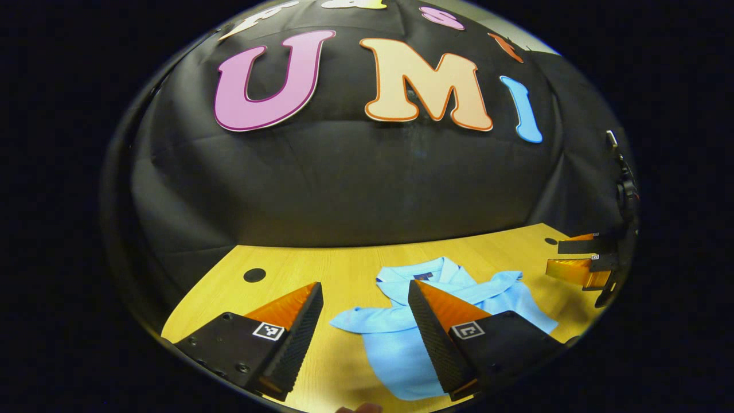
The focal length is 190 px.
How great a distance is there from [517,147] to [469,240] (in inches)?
14.10

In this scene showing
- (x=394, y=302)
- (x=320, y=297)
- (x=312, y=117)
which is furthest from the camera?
(x=312, y=117)

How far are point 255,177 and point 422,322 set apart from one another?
412mm

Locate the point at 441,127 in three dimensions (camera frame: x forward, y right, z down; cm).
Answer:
(35.3, 16.8, -21.4)

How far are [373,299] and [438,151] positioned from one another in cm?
36.6

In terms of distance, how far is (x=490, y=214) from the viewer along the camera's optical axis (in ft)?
1.48

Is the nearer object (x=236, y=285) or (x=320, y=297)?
(x=320, y=297)

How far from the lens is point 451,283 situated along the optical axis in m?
0.29

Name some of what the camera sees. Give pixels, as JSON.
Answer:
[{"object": "hem", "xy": [401, 390]}]

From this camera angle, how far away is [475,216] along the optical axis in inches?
17.45

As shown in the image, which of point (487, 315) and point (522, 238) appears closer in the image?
point (487, 315)

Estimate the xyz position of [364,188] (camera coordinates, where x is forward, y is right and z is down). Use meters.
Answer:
(0.383, -0.006, -0.053)

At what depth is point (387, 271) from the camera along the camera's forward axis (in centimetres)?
32.6

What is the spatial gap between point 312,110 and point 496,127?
1.564 feet

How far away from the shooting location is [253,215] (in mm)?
378

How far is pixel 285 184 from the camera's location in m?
0.36

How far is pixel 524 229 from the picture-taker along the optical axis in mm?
474

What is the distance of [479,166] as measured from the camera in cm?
39.3
